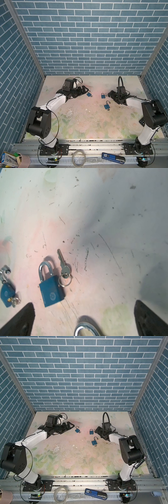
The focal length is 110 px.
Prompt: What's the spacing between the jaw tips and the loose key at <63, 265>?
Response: Approx. 7.3 centimetres

